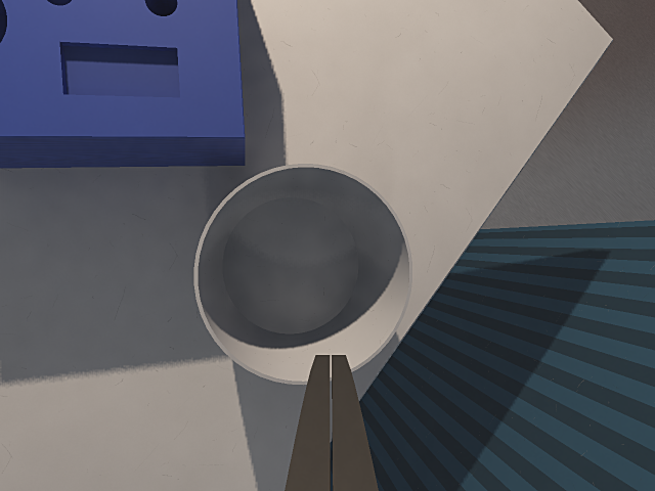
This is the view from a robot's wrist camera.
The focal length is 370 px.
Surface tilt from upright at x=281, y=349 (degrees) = 8 degrees
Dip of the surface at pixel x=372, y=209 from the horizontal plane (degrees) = 87 degrees
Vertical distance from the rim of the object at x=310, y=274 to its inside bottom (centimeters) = 6.8 centimetres
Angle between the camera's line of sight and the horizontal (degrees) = 78 degrees
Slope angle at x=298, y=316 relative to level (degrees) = 0 degrees
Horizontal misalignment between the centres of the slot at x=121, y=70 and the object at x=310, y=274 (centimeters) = 12.8 centimetres
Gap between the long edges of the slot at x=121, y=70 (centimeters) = 2.3 centimetres
